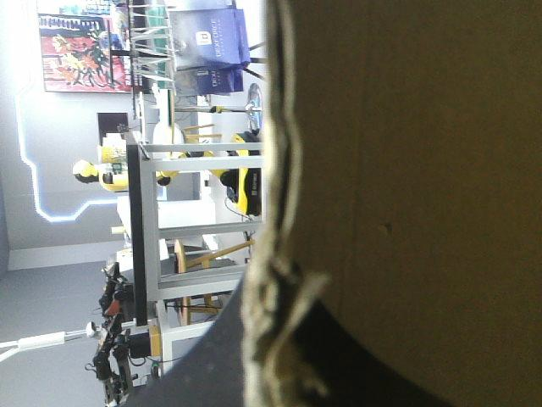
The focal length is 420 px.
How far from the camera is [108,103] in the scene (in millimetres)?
5524

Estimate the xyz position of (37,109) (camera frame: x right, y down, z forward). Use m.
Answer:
(-2.775, -0.880, 5.108)

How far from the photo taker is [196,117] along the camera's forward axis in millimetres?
6547

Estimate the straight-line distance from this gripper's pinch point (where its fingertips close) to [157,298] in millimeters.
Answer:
2236

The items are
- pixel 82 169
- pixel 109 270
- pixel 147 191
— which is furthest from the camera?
pixel 82 169

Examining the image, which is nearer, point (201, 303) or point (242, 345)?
point (242, 345)

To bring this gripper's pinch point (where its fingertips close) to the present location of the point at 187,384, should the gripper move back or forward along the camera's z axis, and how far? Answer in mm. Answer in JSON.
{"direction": "back", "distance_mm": 56}

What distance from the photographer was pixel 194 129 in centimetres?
655.1

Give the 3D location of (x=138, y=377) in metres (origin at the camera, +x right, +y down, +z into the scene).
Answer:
(-0.788, 1.191, 2.580)

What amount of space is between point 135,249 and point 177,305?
2271mm

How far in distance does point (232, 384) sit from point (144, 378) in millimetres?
2861

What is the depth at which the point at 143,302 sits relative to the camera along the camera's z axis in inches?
83.66

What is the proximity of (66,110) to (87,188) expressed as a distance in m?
1.012

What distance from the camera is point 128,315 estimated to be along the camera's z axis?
2.415 meters

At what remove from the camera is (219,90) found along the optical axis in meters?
2.783

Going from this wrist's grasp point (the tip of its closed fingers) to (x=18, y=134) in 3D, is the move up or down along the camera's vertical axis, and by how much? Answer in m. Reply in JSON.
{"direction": "up", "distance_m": 0.605}

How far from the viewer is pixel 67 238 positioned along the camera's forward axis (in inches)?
220.89

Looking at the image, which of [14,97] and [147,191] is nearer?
[147,191]

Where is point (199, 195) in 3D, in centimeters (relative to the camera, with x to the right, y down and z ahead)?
(-100.6, 18.9, 617.3)

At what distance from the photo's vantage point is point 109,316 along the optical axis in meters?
2.389

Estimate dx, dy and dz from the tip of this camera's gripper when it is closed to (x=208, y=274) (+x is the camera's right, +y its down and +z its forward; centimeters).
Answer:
(-36.5, 53.4, 246.6)

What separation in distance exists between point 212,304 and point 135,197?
8.431 ft

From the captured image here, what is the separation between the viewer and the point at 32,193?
5252 millimetres

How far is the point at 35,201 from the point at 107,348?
384.7cm

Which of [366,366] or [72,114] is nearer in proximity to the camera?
[366,366]

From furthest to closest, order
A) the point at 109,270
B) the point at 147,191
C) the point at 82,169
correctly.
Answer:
the point at 82,169, the point at 109,270, the point at 147,191

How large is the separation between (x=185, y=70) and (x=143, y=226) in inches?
43.72
